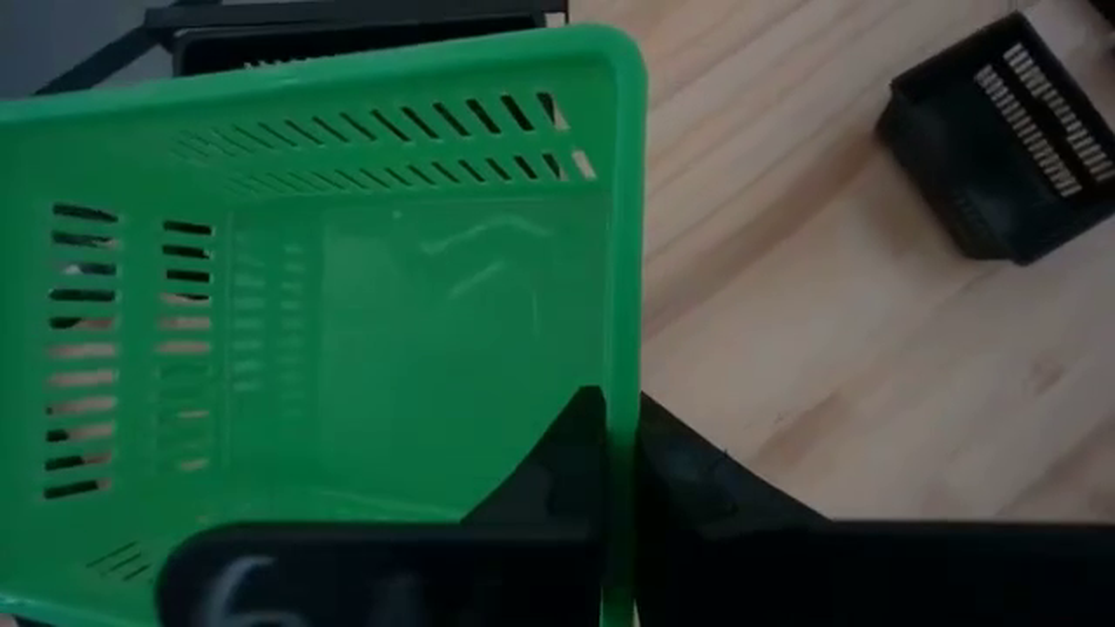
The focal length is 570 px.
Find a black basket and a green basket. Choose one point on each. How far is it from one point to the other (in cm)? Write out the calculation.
Black basket: pixel (993, 129), depth ≈ 43.9 cm
Green basket: pixel (265, 324), depth ≈ 22.3 cm
Offset in the image plane ≈ 48.2 cm
Depth offset = 43.9 − 22.3 = 21.6 cm
Distance = √(offset in the image plane² + depth offset²) = √(48.2² + 21.6²) = 52.8 cm
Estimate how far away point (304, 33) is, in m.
0.248
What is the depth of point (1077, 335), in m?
0.420
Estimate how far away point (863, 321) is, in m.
0.422
